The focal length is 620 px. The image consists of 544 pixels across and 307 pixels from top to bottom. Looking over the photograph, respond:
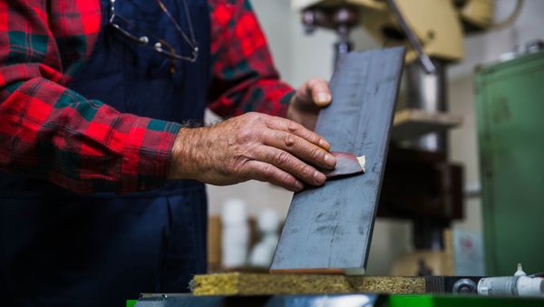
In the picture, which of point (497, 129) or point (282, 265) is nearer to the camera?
point (282, 265)

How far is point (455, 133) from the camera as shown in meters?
2.09

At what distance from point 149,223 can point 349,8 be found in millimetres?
815

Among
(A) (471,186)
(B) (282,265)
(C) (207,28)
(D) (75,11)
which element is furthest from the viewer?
(A) (471,186)

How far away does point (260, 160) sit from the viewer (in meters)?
0.80

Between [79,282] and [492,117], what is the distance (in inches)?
38.3

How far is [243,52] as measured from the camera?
134cm

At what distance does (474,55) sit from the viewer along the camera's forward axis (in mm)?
2002

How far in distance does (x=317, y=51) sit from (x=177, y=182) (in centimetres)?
169

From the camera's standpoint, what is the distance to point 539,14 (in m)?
1.77

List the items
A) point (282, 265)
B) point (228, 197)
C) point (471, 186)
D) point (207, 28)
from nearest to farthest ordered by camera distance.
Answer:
point (282, 265) < point (207, 28) < point (471, 186) < point (228, 197)

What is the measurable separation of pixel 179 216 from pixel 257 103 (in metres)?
0.32

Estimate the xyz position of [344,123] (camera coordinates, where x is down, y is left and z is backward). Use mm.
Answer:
(-47, -114, -967)

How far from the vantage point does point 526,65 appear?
1.35m

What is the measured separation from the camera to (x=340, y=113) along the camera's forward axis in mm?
1002

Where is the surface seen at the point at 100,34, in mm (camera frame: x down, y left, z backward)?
(-197, 285, -1031)

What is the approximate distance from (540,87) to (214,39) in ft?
2.29

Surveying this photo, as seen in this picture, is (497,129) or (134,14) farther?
(497,129)

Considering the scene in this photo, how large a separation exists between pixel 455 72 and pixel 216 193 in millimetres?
1120

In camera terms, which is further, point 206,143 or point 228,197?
point 228,197

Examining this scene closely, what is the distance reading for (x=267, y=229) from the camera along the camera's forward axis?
2348 mm

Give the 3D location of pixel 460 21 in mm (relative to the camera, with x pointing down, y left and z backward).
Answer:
(-372, -531, -1751)

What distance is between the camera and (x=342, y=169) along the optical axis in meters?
0.84
